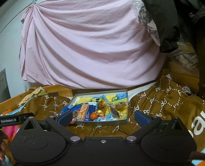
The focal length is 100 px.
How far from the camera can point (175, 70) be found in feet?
1.602

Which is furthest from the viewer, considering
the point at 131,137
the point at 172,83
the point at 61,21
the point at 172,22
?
the point at 61,21

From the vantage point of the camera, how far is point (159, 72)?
0.556 metres

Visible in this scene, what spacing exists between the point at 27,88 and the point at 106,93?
815 millimetres

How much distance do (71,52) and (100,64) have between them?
228 millimetres

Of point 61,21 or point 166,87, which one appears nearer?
point 166,87

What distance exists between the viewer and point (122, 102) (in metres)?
0.407

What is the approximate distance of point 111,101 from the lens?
0.541 meters

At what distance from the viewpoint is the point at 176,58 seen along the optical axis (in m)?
0.365

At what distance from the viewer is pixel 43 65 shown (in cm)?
65.0

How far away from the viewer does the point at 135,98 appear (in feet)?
1.512

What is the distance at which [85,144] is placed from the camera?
0.168 feet

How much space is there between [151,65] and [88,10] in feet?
1.909

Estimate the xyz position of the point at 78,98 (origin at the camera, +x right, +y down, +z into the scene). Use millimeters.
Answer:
(-177, 68, 643)

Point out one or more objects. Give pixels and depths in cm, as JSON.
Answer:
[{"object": "shallow grey tray", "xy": [125, 94], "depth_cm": 56.1}]

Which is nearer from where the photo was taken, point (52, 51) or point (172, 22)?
point (172, 22)

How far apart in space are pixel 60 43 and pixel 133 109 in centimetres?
65.2

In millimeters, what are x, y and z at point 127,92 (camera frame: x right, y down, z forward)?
(133, 24, 522)
